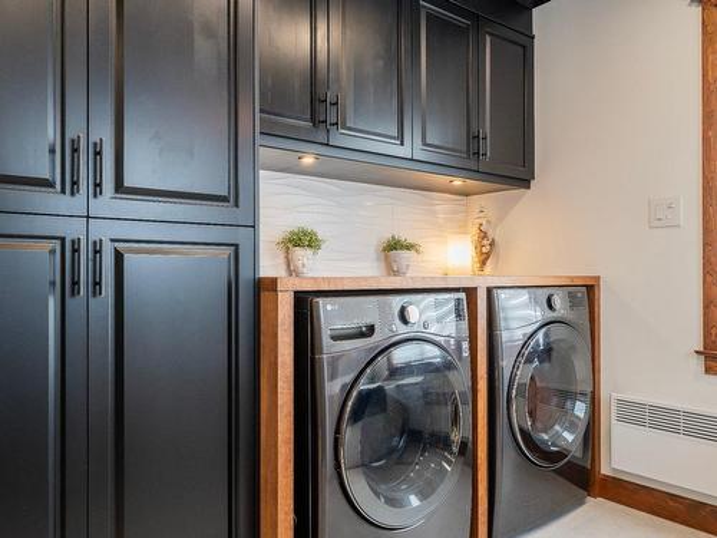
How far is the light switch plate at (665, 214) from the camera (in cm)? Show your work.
Opposite edges: (648, 212), (681, 212)
Real size ≈ 14.4 cm
Size in pixels = 681 - 648 = 33 px
Focal length ≈ 560 px
Distance from the camera = focal length × real size / size in pixels = 560 × 14.4 / 33 = 244.4 cm
